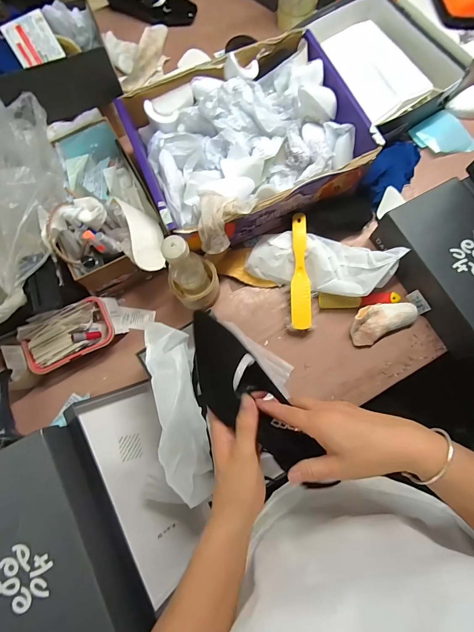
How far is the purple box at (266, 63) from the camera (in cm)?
61.3
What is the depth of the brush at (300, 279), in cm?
61.2
